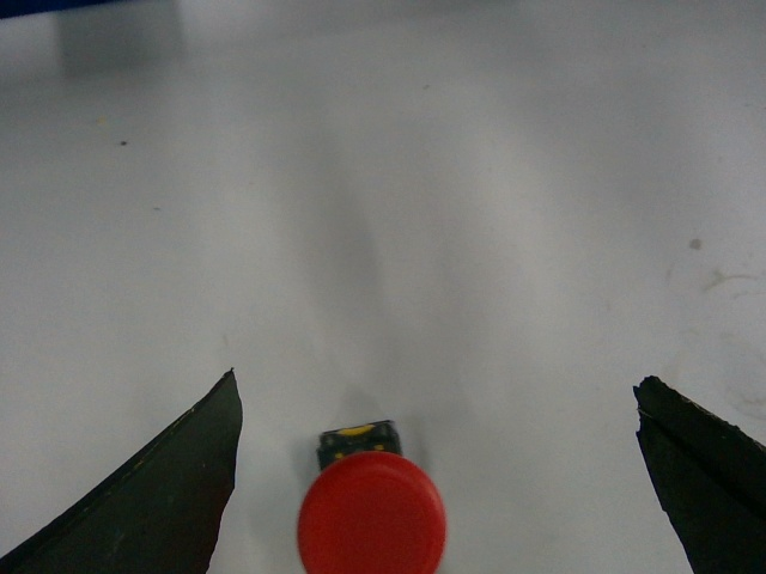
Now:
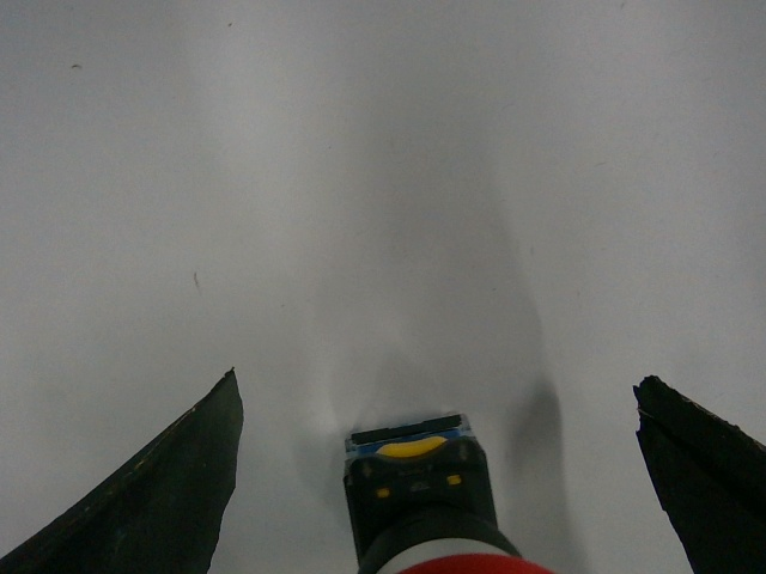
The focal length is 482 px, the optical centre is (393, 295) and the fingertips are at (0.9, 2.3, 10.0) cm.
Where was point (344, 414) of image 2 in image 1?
[319, 421]
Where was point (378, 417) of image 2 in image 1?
[343, 422]
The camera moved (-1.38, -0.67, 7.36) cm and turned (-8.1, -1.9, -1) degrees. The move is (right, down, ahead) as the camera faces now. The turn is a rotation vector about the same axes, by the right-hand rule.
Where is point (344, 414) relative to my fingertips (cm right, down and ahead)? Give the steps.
In image 1: (319, 421)
Lens distortion: small
With the camera's turn undone = (319, 421) rotated by (8.1, 1.9, 1) degrees = (335, 349)
Disparity in y = 349 - 414 = -65 px
Pixels from centre = 349 - 295 = 54 px
Depth = (focal length * move down - pixels from centre * move ahead) / disparity = (482 * (-0.67) - 54 * 7.36) / (-65) = (-322.94 - 397.44) / (-65) = -720.38 / (-65) = 11.1 cm
Right of the camera = (x - centre x) * depth / focal length = (344 - 393) * 11.1 / 482 = -1.1 cm
Down from the camera = (y - centre y) * depth / focal length = (414 - 295) * 11.1 / 482 = 2.7 cm
From the fingertips = (right, down, depth) - fingertips = (-1.1, 2.7, 11.1) - (0.9, 2.3, 10.0) = (-2.0, 0.4, 1.1) cm
Between the fingers? maybe
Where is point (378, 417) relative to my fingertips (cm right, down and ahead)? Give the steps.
In image 1: (343, 422)
Lens distortion: small
With the camera's turn undone = (343, 422) rotated by (8.1, 1.9, 1) degrees = (359, 350)
Disparity in y = 350 - 417 = -67 px
Pixels from centre = 350 - 295 = 55 px
Depth = (focal length * move down - pixels from centre * move ahead) / disparity = (482 * (-0.67) - 55 * 7.36) / (-67) = (-322.94 - 404.8) / (-67) = -727.74 / (-67) = 10.9 cm
Right of the camera = (x - centre x) * depth / focal length = (378 - 393) * 10.9 / 482 = -0.3 cm
Down from the camera = (y - centre y) * depth / focal length = (417 - 295) * 10.9 / 482 = 2.8 cm
From the fingertips = (right, down, depth) - fingertips = (-0.3, 2.8, 10.9) - (0.9, 2.3, 10.0) = (-1.2, 0.5, 0.9) cm
Between the fingers? yes
